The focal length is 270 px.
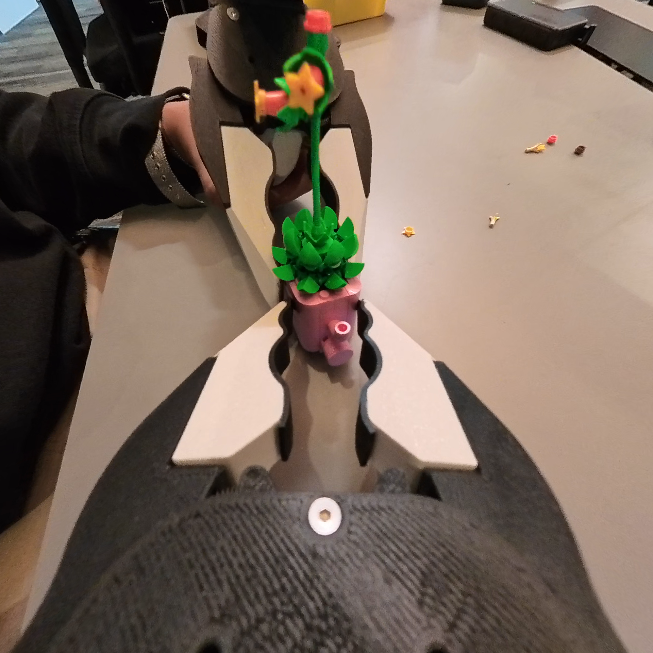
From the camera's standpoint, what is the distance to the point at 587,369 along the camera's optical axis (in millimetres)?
166

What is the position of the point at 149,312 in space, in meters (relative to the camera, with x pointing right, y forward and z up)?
(-0.133, 0.206, 0.011)

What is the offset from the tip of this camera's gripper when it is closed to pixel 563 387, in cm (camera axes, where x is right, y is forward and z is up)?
(14.0, 0.9, -5.0)

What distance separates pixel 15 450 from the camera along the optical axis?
157 mm

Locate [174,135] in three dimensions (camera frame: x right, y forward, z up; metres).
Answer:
(-0.115, 0.208, 0.145)

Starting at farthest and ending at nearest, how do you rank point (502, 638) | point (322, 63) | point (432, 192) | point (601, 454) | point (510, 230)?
point (432, 192)
point (510, 230)
point (601, 454)
point (322, 63)
point (502, 638)

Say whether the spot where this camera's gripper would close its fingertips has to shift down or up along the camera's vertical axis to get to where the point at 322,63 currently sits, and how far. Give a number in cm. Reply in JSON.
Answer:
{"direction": "up", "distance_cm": 6.4}

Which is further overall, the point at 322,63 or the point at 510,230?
the point at 510,230

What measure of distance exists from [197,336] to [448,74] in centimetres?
44.8

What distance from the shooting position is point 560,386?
0.532 feet

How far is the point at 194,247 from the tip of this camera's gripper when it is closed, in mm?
151

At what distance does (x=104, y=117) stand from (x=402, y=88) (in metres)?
0.33

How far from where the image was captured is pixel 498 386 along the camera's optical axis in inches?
6.48

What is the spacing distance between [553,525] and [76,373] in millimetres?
281

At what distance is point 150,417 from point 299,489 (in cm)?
10.1

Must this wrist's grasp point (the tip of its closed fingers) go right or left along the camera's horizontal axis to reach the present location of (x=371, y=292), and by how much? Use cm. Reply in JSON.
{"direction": "right", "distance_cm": 3.3}

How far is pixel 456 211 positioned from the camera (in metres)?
0.24

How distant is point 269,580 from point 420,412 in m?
0.05

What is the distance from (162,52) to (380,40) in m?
0.35

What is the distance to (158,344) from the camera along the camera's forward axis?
0.19 meters

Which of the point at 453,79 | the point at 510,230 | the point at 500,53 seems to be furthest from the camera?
the point at 500,53

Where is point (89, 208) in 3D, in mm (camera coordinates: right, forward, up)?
(-221, 255, 110)

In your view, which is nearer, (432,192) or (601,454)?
(601,454)

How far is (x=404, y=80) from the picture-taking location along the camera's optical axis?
357 millimetres

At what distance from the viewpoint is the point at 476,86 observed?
33.7 cm

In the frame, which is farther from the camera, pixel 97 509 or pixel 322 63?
pixel 322 63

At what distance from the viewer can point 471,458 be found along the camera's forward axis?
63 mm
